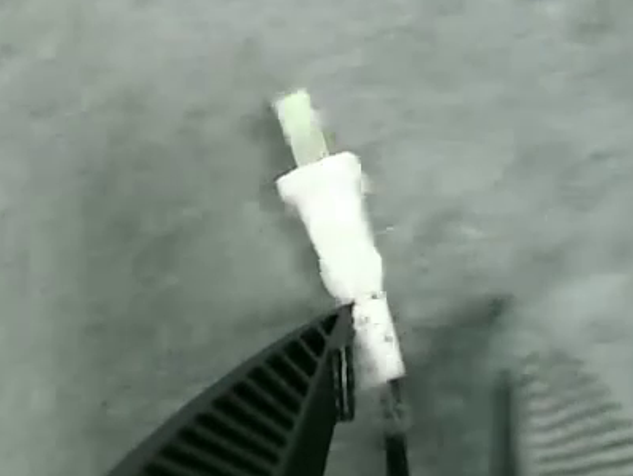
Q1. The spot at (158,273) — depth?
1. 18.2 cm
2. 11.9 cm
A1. 2. 11.9 cm

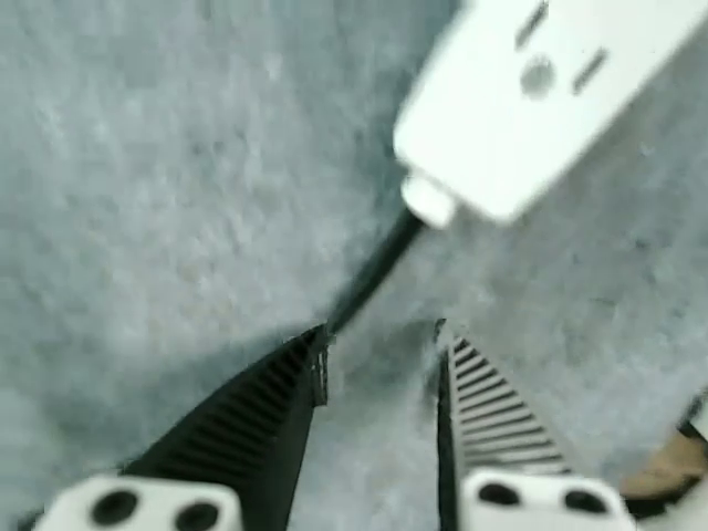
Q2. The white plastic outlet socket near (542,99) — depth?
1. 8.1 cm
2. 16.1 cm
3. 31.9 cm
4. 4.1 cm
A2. 1. 8.1 cm

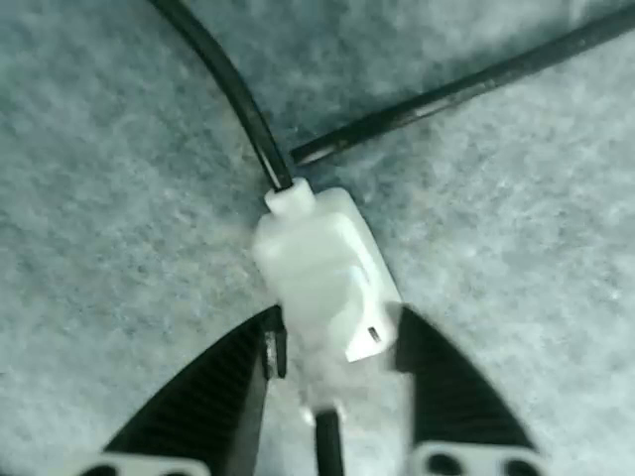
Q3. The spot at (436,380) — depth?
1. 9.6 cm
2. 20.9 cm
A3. 1. 9.6 cm

